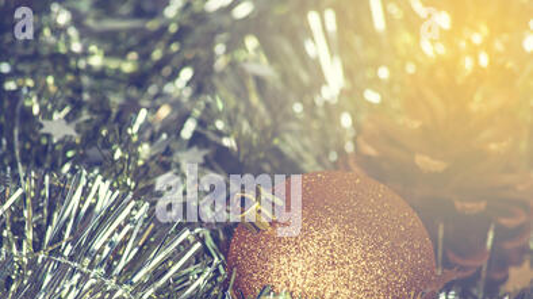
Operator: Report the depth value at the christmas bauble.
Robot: around 250 mm
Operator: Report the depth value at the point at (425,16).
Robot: around 315 mm
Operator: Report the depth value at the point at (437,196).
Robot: around 292 mm
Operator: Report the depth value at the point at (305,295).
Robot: around 249 mm
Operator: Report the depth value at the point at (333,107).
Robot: around 322 mm
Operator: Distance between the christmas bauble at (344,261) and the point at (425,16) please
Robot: around 113 mm
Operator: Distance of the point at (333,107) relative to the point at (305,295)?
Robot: around 97 mm
